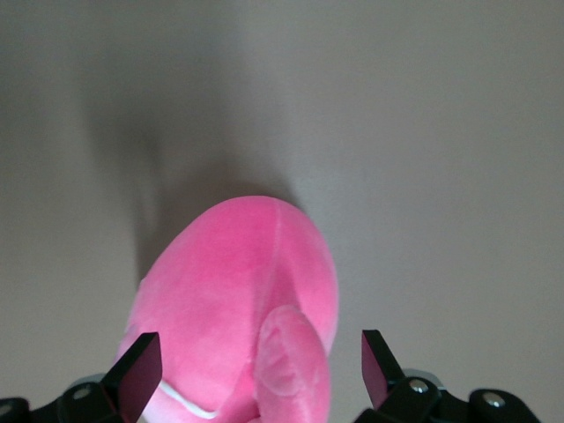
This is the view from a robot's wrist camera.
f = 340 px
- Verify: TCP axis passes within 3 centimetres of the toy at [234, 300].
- yes
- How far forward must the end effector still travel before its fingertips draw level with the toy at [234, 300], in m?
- Looks like 0.018 metres.
